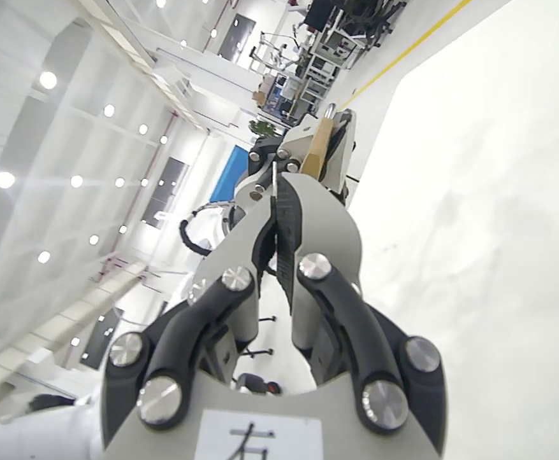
For this image, is the point at (x=477, y=406) less than 50cm away from the camera?
yep
distance camera the point at (x=433, y=21)
Give it in cm.
around 245.2cm
Any idea how far the point at (x=433, y=21) is from the point at (x=541, y=380) in cm?
around 318.3cm
Does the point at (x=434, y=154) sit beyond the 16cm mark from the camera?
yep
Camera-to-point at (x=475, y=139) range in cm?
around 33.3cm
How distant is the point at (x=477, y=406) from the point at (x=413, y=41) in cm?
around 340.8cm
Camera distance of the point at (x=413, y=41) in cm?
around 276.7cm
